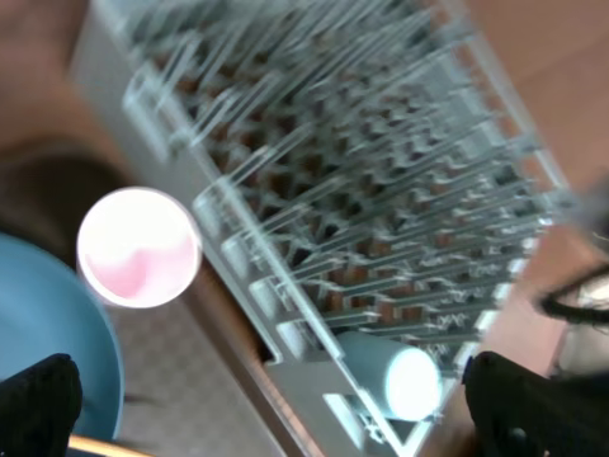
Question: Estimate how far from the lens the spot at [311, 390] is.
Answer: It's about 0.346 m away.

Question: Estimate how far from the lens the spot at [289, 301] is.
Answer: It's about 0.322 m away.

Question: Estimate how far from the lens the spot at [72, 236] is.
Answer: It's about 0.310 m away.

